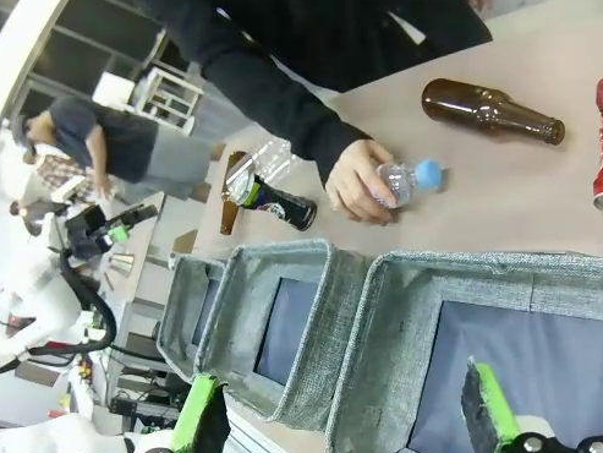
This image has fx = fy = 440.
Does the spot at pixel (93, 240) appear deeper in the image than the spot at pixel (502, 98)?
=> Yes
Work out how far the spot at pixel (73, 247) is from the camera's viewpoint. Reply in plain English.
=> The estimated depth of the spot at pixel (73, 247) from the camera is 74.0 centimeters.
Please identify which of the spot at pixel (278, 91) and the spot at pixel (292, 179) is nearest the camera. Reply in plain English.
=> Of the spot at pixel (278, 91) and the spot at pixel (292, 179), the shallower in depth is the spot at pixel (278, 91).
